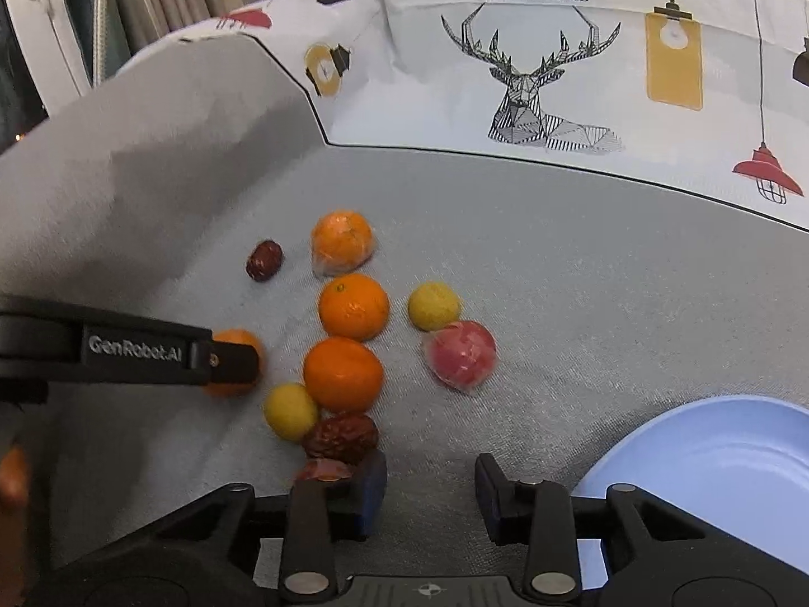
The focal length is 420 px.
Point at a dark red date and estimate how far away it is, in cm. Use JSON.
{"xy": [340, 436], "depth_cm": 16.8}
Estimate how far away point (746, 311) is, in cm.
20.0
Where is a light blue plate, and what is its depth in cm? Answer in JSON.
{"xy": [742, 492], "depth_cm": 13.7}
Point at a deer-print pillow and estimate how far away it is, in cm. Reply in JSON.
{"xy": [546, 73], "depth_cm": 33.5}
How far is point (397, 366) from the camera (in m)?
0.211
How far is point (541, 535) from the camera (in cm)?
7.3
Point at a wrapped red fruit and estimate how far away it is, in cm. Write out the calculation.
Position in the image: (462, 355)
Endpoints: (432, 371), (494, 338)
Span in pixels = √((494 − 432)² + (371 − 338)²) = 70 px
Actual span ≈ 3.2 cm
Depth = focal length × actual span ÷ span in pixels = 420 × 3.2 ÷ 70 = 19.2 cm
